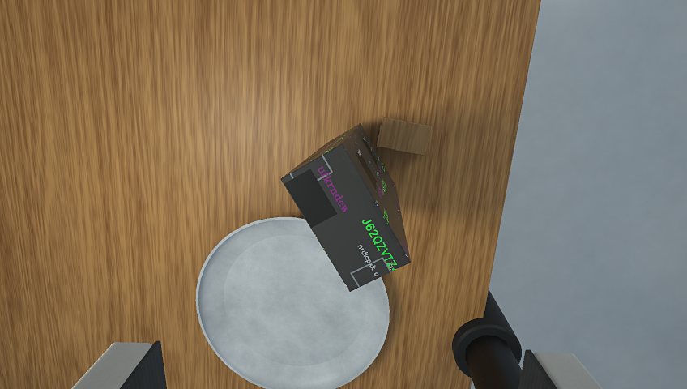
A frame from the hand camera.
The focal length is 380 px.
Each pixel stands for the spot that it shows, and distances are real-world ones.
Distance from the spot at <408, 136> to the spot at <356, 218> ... 0.23 m
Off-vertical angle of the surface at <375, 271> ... 90 deg
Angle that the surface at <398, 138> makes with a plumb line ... 90 deg
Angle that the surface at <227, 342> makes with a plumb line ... 61 deg
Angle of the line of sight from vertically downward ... 15 deg
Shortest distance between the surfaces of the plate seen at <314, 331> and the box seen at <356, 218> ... 0.04 m
